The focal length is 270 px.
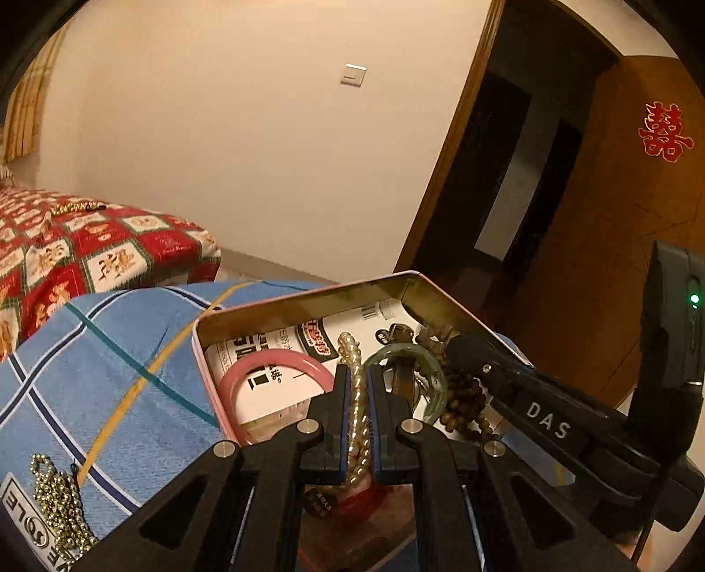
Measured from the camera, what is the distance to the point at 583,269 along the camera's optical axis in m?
0.90

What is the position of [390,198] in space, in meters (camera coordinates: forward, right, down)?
(1.067, 0.147, -0.441)

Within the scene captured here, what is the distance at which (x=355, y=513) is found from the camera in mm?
109

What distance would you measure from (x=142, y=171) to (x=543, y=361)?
226.6 cm

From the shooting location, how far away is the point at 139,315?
15.3 cm

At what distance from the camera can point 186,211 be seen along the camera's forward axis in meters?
1.13

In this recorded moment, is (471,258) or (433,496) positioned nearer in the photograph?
(433,496)

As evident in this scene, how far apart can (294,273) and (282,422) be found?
120.1cm

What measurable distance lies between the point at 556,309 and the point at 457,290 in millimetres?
997

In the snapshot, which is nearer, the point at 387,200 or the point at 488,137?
the point at 387,200

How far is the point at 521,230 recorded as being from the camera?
8.236 feet

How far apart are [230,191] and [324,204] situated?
0.45m

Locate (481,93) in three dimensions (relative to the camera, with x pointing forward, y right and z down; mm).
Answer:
(1792, 1209, -2018)

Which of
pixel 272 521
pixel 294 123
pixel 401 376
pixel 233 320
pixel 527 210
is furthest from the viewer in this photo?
pixel 527 210

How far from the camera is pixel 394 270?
49.31 inches

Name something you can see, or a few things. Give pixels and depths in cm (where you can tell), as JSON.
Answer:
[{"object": "gold bead chain", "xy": [57, 501]}, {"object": "white label", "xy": [31, 527]}, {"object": "pink bangle", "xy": [273, 383]}, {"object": "pale green bangle", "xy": [423, 378]}, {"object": "open tin", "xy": [304, 303], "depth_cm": 18.4}, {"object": "red quilt", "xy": [88, 254]}]

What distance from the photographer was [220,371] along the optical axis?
0.15 metres

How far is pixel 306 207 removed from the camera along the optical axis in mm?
1112
